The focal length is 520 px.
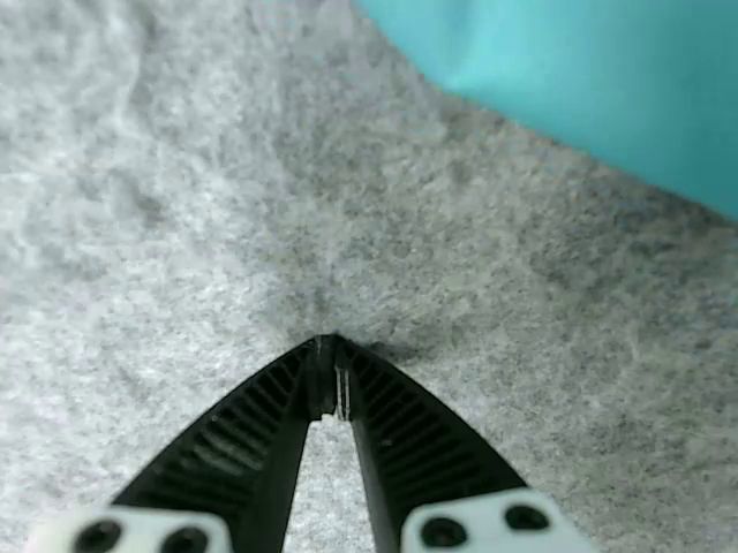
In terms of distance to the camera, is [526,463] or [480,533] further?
[526,463]

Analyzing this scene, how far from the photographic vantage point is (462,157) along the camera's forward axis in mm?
113

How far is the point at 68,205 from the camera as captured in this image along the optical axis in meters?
0.117

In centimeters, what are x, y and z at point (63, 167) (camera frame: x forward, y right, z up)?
(11.2, -6.2, 2.2)

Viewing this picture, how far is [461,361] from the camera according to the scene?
143 millimetres

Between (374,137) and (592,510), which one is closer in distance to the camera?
(374,137)

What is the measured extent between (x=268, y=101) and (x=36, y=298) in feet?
0.255

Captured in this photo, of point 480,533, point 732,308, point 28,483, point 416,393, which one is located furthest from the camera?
point 28,483

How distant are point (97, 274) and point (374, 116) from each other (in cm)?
7.6

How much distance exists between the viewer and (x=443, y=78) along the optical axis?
0.337ft

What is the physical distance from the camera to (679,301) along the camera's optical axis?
13.2cm

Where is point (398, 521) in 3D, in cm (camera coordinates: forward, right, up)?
(7.5, 0.6, -3.6)

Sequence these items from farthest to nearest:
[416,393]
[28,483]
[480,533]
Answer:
1. [28,483]
2. [416,393]
3. [480,533]

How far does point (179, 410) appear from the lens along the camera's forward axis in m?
0.153

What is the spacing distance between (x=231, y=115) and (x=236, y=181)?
0.047 ft

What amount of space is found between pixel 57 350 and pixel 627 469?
172 mm

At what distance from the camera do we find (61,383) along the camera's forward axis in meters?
0.147

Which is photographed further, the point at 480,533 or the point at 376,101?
the point at 376,101

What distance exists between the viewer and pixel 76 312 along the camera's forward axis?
0.133 m

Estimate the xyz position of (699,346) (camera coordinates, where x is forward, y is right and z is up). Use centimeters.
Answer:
(13.9, 9.1, -2.0)

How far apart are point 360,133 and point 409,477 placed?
67mm

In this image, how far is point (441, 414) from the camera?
9.7 cm
